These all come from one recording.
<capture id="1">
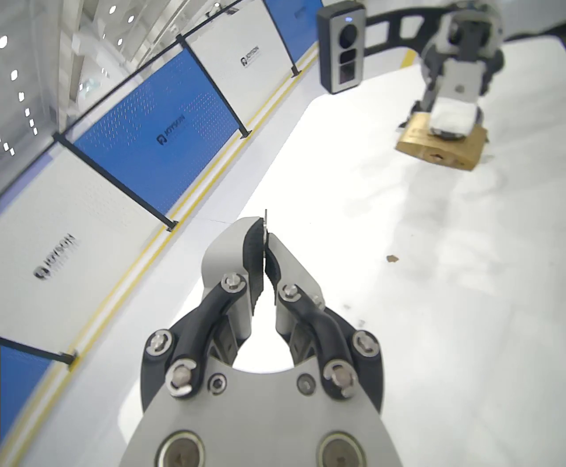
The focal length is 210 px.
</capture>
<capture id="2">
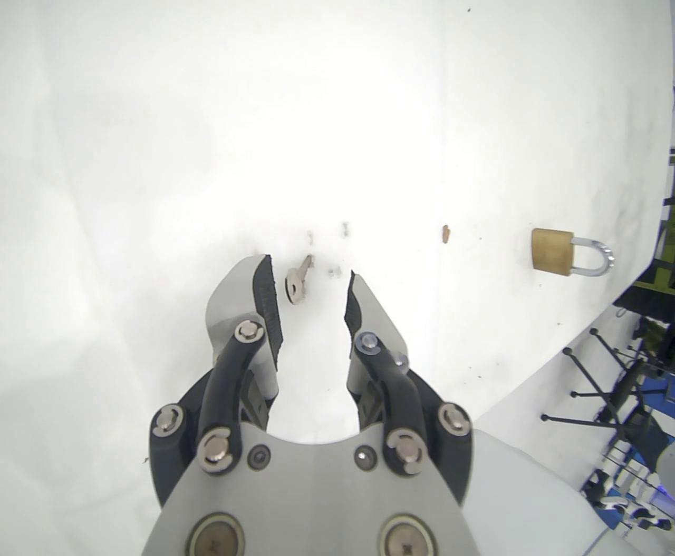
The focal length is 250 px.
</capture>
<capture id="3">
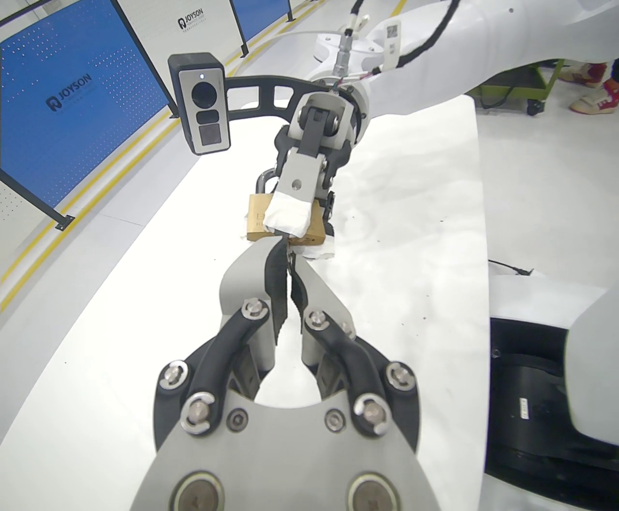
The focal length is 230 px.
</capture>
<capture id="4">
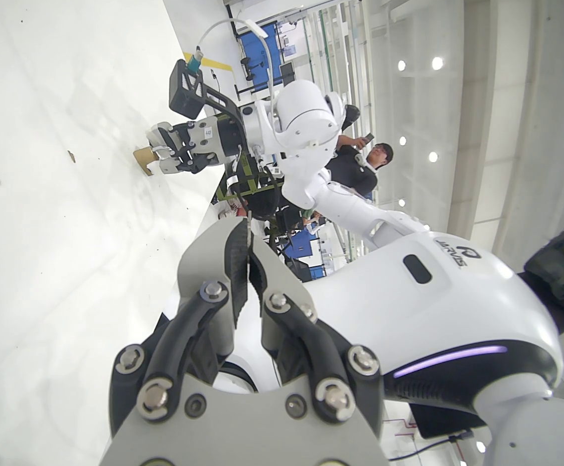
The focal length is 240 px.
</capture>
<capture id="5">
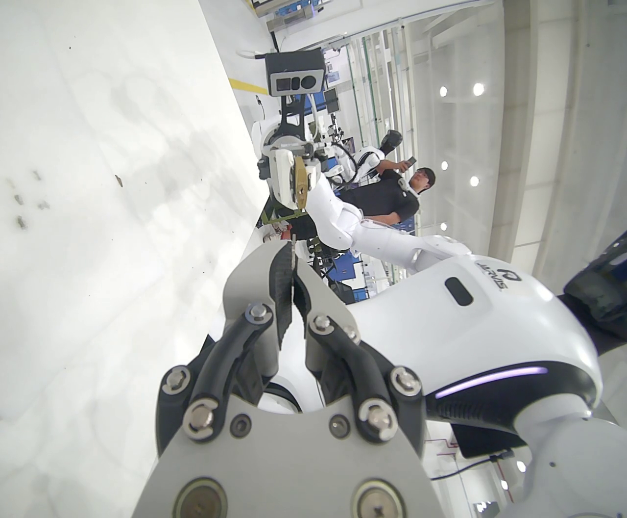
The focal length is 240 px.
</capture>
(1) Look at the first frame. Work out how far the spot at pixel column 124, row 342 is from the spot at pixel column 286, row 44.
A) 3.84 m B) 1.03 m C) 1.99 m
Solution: A)
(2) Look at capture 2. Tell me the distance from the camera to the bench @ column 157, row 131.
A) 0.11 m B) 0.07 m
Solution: A)
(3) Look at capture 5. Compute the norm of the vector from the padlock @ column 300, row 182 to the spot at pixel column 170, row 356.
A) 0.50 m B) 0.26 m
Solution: B)
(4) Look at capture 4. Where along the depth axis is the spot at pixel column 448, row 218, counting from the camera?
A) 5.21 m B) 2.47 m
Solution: A)
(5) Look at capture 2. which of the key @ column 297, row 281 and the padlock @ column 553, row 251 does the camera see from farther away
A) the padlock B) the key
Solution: A)
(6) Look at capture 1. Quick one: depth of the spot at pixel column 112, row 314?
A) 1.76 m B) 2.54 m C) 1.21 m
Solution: A)
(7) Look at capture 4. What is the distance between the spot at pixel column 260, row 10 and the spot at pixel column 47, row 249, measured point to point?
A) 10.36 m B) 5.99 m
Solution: B)
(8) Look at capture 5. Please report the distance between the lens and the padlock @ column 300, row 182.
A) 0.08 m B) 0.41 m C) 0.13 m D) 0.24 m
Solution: D)
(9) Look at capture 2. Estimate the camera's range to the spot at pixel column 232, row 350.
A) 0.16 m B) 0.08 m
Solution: B)
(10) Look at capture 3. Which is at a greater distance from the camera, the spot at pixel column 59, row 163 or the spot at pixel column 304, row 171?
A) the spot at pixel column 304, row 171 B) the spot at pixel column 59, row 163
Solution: B)
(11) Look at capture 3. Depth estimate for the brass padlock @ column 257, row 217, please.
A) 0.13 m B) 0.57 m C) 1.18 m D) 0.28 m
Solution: A)
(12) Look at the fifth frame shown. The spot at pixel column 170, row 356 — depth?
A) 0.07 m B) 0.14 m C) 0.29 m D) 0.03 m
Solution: C)
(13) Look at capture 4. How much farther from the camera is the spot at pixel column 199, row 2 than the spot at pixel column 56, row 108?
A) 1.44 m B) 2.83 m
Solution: B)
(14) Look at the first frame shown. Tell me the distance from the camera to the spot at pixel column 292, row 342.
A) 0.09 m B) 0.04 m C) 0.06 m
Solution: A)
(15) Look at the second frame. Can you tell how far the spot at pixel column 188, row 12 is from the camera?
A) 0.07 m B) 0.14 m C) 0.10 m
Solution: C)
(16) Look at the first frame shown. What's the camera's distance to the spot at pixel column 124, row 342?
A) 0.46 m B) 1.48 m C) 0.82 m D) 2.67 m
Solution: B)
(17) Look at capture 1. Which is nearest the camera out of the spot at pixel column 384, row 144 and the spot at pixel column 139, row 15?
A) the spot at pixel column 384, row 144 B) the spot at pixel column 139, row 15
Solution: A)
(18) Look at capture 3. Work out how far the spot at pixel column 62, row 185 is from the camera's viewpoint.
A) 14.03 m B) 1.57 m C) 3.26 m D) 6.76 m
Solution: B)
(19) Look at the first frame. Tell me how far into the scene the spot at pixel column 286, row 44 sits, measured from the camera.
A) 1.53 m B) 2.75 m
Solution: B)
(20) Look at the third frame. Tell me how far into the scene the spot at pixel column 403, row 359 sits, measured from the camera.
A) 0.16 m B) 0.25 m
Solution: B)
